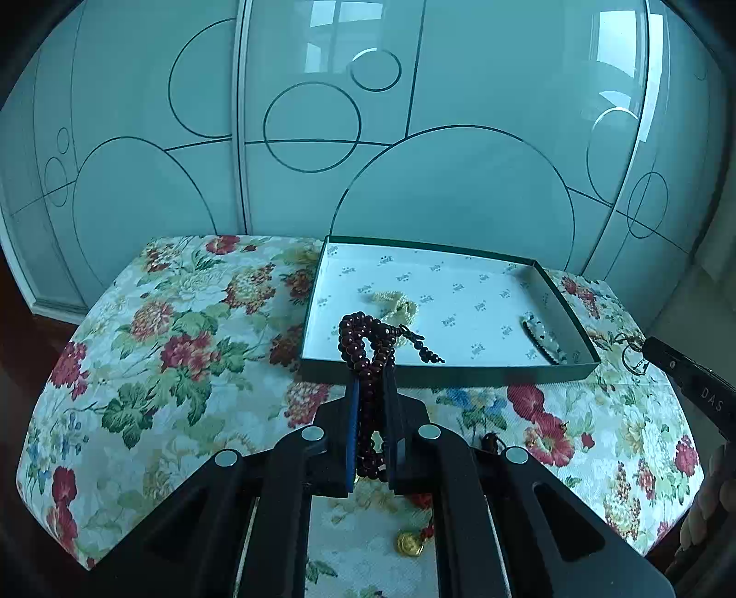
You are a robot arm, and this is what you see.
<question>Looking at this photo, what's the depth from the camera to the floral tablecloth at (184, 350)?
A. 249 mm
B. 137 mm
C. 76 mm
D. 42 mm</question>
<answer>A.</answer>
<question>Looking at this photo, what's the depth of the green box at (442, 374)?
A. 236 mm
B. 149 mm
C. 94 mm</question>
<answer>A.</answer>
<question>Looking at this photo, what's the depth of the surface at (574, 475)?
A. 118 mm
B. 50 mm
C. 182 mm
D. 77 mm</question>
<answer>C.</answer>
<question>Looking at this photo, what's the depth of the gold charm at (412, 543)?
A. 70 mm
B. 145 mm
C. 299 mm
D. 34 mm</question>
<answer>B.</answer>
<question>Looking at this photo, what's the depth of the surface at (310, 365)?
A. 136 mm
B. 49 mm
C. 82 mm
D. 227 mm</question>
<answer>D.</answer>
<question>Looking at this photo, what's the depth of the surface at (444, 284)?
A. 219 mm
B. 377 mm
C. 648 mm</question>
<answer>B.</answer>
